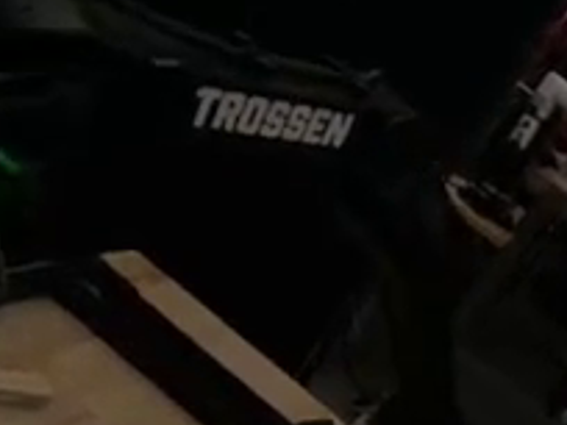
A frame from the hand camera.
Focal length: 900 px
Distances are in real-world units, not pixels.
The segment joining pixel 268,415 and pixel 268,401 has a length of 2.7 centimetres.
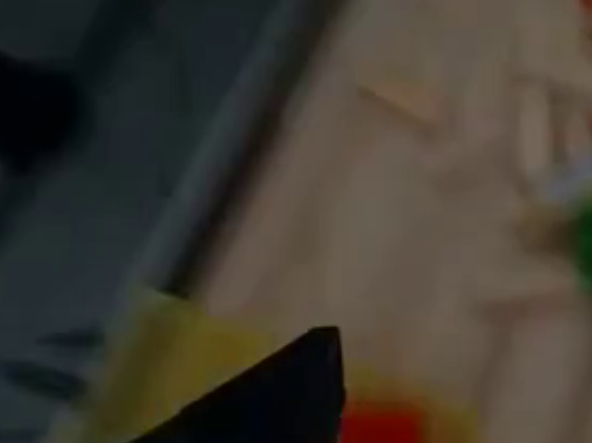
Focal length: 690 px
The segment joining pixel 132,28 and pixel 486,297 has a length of 159.1 centimetres.
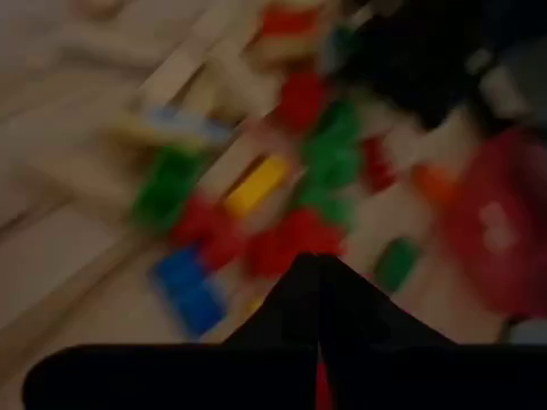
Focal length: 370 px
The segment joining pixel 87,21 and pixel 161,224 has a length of 18.7 centimetres.
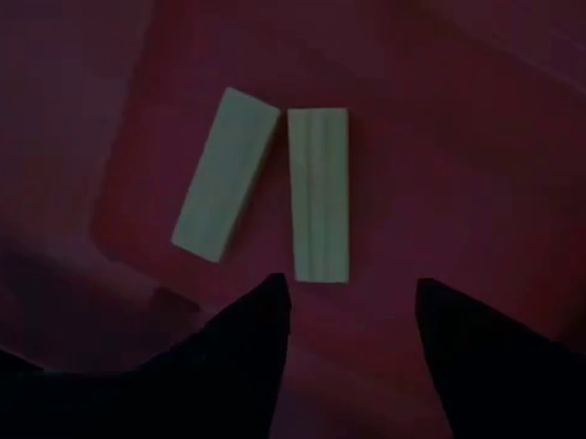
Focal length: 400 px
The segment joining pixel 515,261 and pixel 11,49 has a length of 25.6 centimetres.
